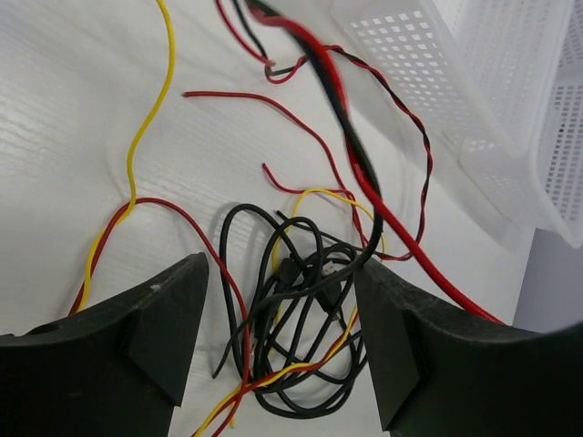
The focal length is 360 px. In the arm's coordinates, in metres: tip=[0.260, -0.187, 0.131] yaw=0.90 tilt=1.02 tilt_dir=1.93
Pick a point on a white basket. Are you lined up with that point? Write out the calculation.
White basket: pixel (410, 55)
Where the gripper would land if it went straight down: (171, 239)
Gap right in the picture ≈ 0.175 m
Gap up in the picture ≈ 0.143 m
Picture right, in the arm's axes = (cos(yaw), sin(yaw)) = (cos(0.90), sin(0.90)) = (0.622, 0.783)
Picture up, in the arm's axes = (-sin(yaw), cos(yaw)) = (-0.783, 0.622)
Move = gap right * picture right + gap up * picture up = 0.175 * (0.622, 0.783) + 0.143 * (-0.783, 0.622) = (-0.003, 0.226) m
Target = tip + move = (0.260, -0.187) + (-0.003, 0.226) = (0.257, 0.039) m
Length of the move = sqrt((-0.003)^2 + 0.226^2) = 0.226 m
Lined up (within 0.02 m)? 0.226 >= 0.02, so no
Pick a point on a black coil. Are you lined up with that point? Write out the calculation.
Black coil: pixel (301, 278)
Where the gripper would land if it went straight down: (171, 239)
Gap right in the picture ≈ 0.110 m
Gap up in the picture ≈ -0.042 m
Picture right, in the arm's axes = (cos(yaw), sin(yaw)) = (cos(0.90), sin(0.90)) = (0.622, 0.783)
Picture up, in the arm's axes = (-sin(yaw), cos(yaw)) = (-0.783, 0.622)
Move = gap right * picture right + gap up * picture up = 0.110 * (0.622, 0.783) + (-0.042) * (-0.783, 0.622) = (0.101, 0.060) m
Target = tip + move = (0.260, -0.187) + (0.101, 0.060) = (0.361, -0.127) m
Length of the move = sqrt(0.101^2 + 0.060^2) = 0.117 m
Lined up (within 0.02 m)? 0.117 >= 0.02, so no
